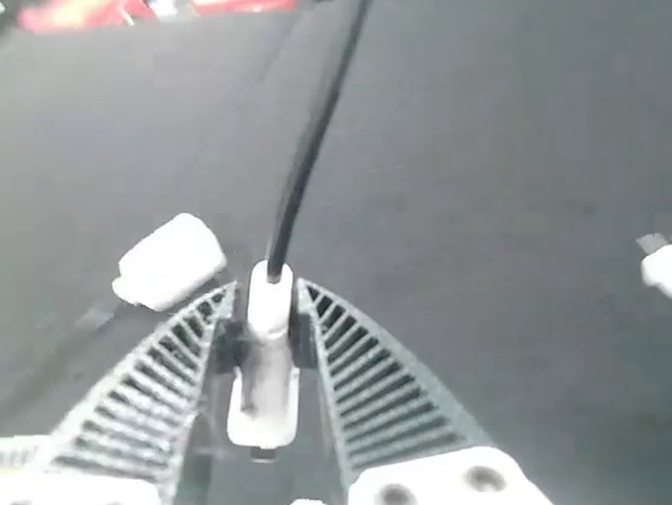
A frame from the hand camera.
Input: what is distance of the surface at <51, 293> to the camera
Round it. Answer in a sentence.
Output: That's 38 centimetres.
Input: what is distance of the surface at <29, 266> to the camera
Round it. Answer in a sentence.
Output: That's 41 centimetres.
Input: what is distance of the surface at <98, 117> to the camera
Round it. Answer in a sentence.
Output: That's 52 centimetres.
